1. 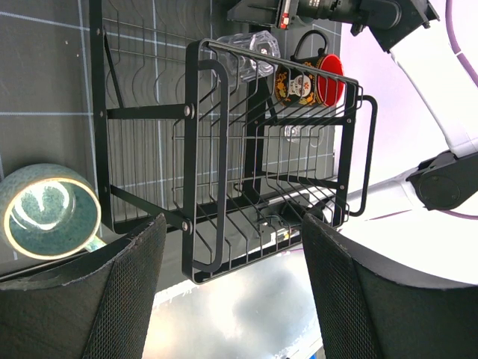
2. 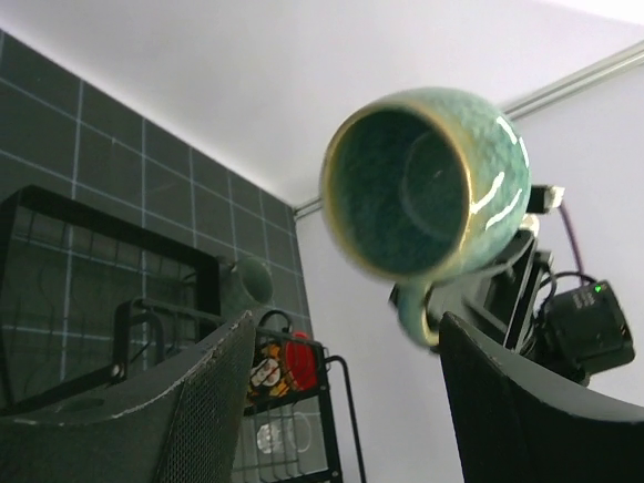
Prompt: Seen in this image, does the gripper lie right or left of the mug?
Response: left

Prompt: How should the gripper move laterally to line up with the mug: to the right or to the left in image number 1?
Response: left

